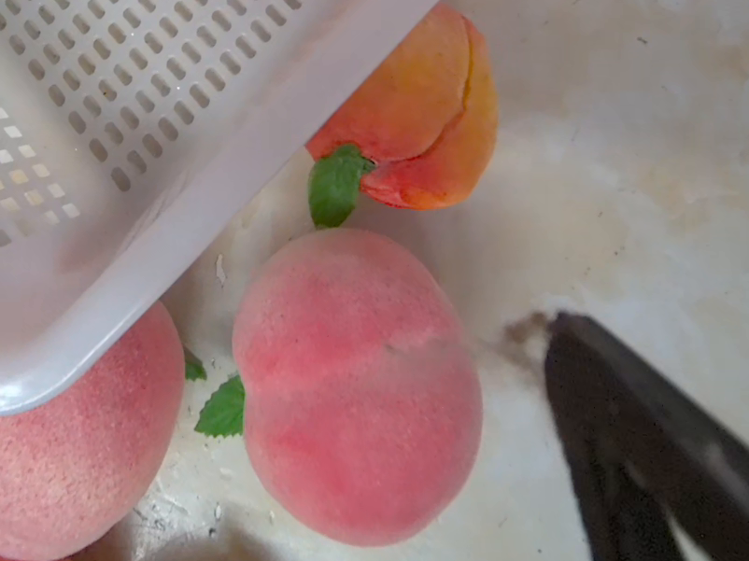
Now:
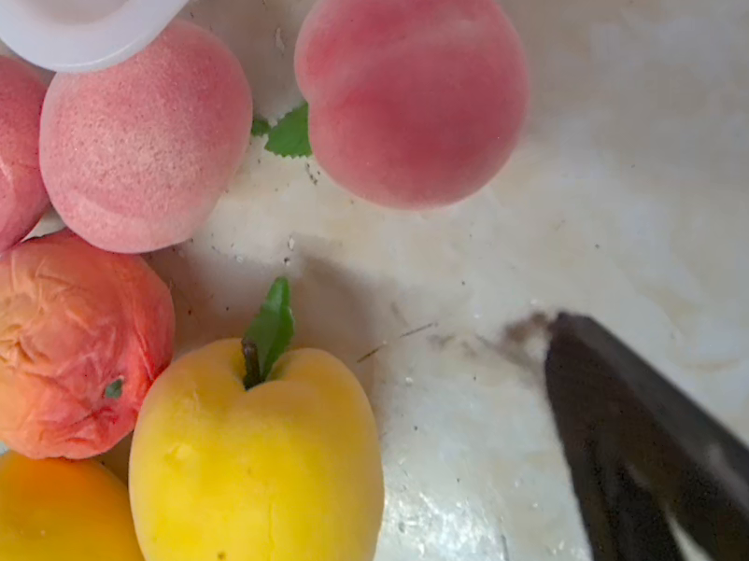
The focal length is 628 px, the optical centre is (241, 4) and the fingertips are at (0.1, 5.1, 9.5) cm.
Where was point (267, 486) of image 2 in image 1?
out of view
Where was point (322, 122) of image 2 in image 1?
[258, 439]
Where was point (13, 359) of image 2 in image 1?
out of view
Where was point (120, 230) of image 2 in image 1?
[24, 549]
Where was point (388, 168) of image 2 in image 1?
[326, 520]
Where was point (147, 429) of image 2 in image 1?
out of view
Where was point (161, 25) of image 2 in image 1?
[79, 370]
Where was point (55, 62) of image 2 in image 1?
out of view
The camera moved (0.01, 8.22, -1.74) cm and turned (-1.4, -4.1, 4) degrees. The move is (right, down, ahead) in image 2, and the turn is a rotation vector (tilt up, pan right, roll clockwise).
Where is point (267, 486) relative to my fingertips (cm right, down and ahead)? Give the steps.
In image 1: out of view, so can't triangulate
Estimated depth ≈ 18.1 cm
Right of the camera ≈ 0.8 cm
Down from the camera ≈ 13.0 cm
Offset = (right, down, depth) - fingertips = (0.8, 13.0, 18.1) - (0.1, 5.1, 9.5) = (0.7, 7.9, 8.6) cm
Would the fingertips close on that exact spot? no
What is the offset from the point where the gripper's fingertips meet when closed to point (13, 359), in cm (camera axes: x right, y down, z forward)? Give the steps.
In image 1: out of view, so can't triangulate
Estimated depth ≈ 20.8 cm
Right of the camera ≈ -7.5 cm
Down from the camera ≈ 11.0 cm
Offset = (right, down, depth) - fingertips = (-7.5, 11.0, 20.8) - (0.1, 5.1, 9.5) = (-7.6, 5.9, 11.3) cm
Would the fingertips close on that exact spot? no
